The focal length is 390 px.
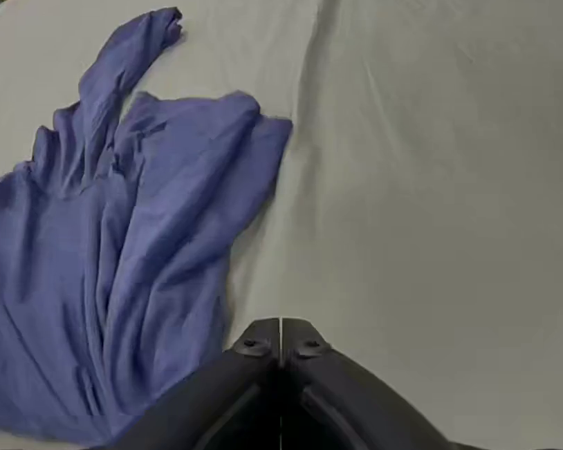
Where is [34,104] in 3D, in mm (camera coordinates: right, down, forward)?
(-350, -156, 465)

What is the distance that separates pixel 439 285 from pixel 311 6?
1.250 feet

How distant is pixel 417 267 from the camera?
232 millimetres

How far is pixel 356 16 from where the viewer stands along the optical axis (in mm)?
402

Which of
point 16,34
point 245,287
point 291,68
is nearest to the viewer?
point 245,287

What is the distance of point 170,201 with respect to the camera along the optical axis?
10.77 inches

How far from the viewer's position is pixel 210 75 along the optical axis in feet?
1.30

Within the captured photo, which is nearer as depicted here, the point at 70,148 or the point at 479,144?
the point at 479,144

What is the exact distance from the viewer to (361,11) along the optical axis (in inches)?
15.93

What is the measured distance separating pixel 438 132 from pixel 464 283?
126 millimetres

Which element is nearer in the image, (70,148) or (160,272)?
(160,272)

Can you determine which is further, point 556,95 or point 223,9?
point 223,9

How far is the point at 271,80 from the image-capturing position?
366mm

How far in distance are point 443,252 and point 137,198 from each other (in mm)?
224

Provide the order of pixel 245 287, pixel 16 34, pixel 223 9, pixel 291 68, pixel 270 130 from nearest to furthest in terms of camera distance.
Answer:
1. pixel 245 287
2. pixel 270 130
3. pixel 291 68
4. pixel 223 9
5. pixel 16 34

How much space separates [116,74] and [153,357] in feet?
1.09

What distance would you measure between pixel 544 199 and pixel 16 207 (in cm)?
44.4

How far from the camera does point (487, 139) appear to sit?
0.882 feet

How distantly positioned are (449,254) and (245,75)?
0.27 meters

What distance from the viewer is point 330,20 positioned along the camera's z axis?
40.9 cm

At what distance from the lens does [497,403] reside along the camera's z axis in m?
0.18

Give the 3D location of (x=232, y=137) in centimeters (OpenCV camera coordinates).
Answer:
(-3.8, -6.7, 29.6)

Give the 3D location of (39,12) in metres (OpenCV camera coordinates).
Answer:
(-0.616, -0.505, 0.761)
